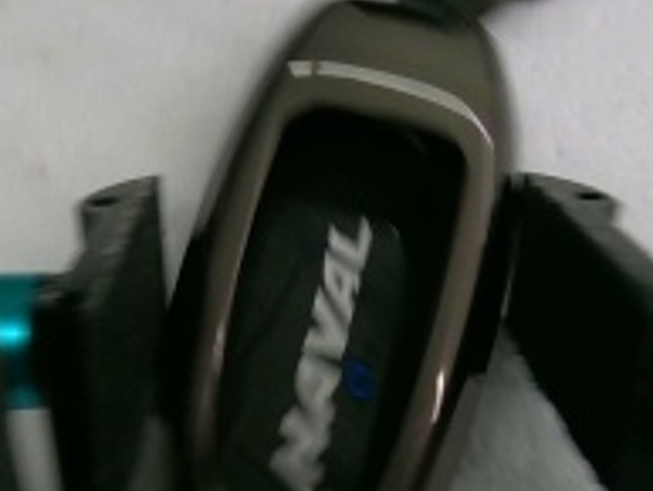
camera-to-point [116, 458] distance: 3.0in
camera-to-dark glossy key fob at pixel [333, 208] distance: 3.8in
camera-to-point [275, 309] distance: 3.6in
